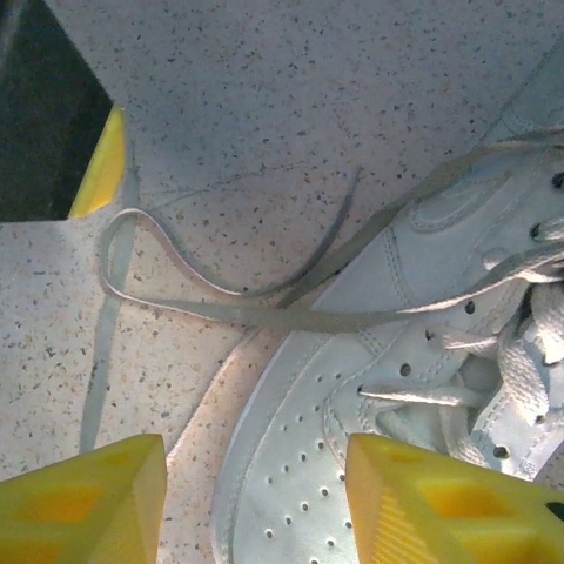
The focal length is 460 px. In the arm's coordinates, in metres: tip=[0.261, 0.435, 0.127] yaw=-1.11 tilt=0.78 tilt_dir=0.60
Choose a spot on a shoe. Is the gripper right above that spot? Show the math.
Shoe: at (341, 388)
Going straight down, the gripper lands at: (280, 448)
Offset right in the picture ≈ 0.020 m
Offset up in the picture ≈ 0.018 m
Picture right, in the arm's axes = (cos(yaw), sin(yaw)) = (cos(-1.11), sin(-1.11)) = (0.445, -0.896)
Picture up, in the arm's axes = (-sin(yaw), cos(yaw)) = (0.896, 0.445)
Move = offset right · picture right + offset up · picture up = 0.020 · (0.445, -0.896) + 0.018 · (0.896, 0.445) = (0.025, -0.010) m
Target = tip + move = (0.261, 0.435) + (0.025, -0.010) = (0.286, 0.425) m
Length of the move = √(0.025² + (-0.010)²) = 0.027 m
Lined up (within 0.02 m)? 0.027 ≥ 0.02, so no
